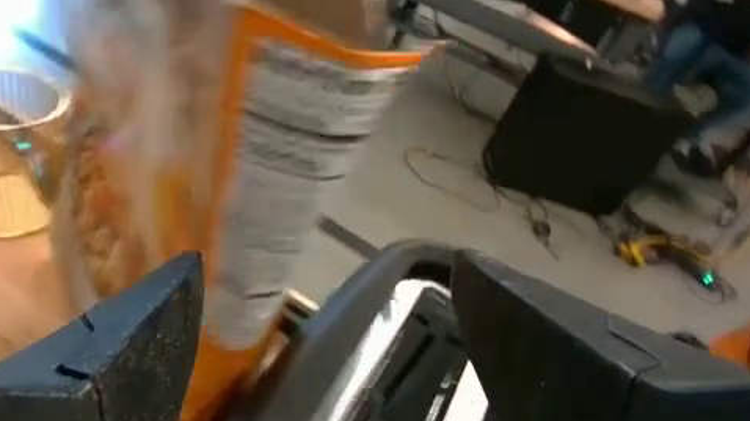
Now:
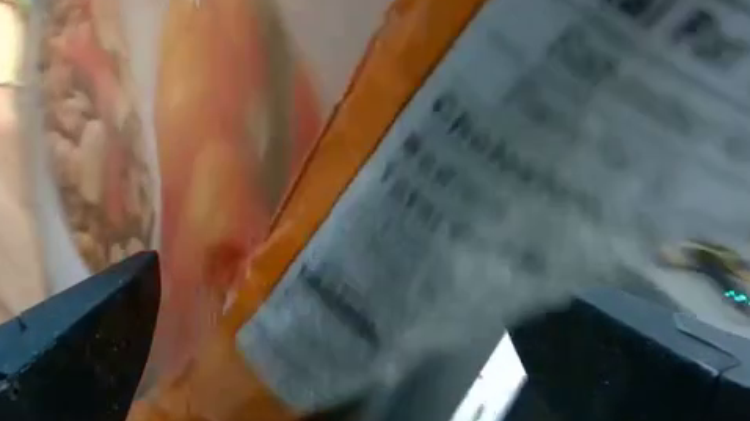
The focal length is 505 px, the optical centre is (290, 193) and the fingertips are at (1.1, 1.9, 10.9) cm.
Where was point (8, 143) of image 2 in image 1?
[49, 277]
